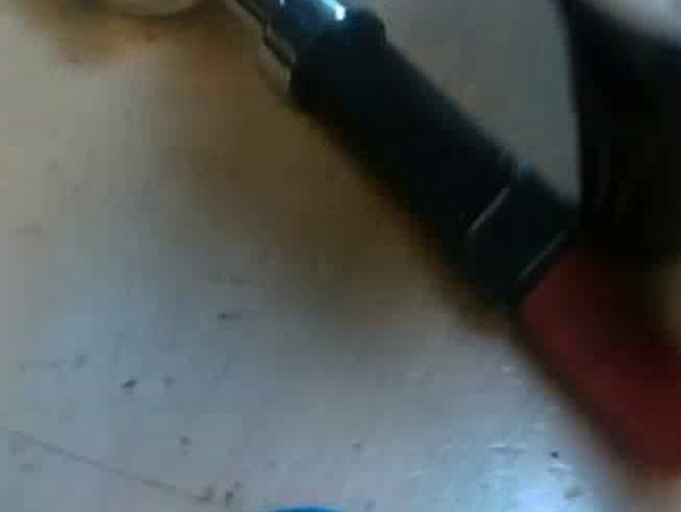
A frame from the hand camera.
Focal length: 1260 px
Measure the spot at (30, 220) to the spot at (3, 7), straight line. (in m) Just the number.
0.054
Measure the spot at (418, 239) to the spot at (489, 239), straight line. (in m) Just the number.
0.022
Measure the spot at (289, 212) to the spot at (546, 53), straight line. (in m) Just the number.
0.070
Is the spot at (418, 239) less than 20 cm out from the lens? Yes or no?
no
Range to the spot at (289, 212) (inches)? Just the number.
11.2
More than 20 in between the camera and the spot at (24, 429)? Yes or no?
no
